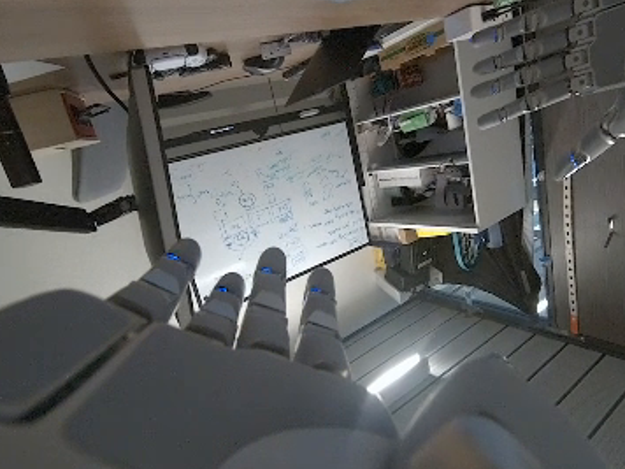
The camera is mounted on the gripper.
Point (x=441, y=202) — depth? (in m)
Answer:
Somewhere near 2.2 m.
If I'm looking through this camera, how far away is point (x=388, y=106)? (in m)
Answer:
About 2.5 m.
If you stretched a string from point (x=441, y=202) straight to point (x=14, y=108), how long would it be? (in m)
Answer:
approx 1.9 m
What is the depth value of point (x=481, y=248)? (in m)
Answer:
Around 2.3 m.
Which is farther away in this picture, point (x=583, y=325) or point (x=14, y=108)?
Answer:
Point (x=583, y=325) is further away.
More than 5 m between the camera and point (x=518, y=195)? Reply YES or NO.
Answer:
NO
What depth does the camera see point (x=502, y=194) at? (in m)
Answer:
2.0 m or so.
